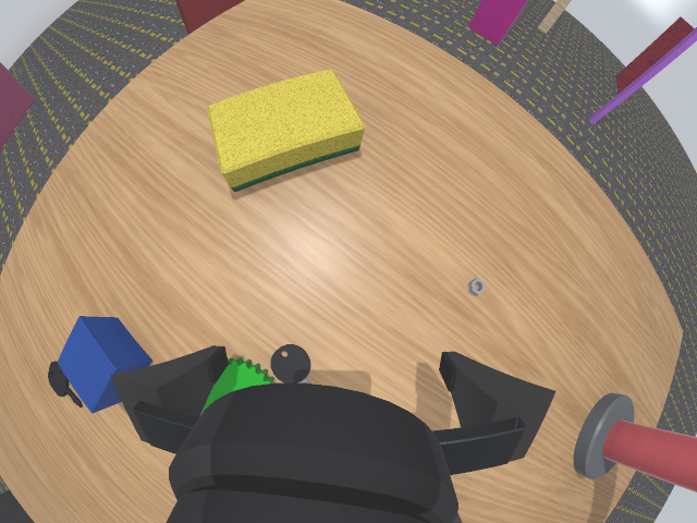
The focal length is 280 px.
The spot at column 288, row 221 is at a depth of 174 millimeters.
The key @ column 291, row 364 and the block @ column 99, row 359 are 114 millimeters apart.
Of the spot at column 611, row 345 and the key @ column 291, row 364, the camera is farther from the spot at column 611, row 345.
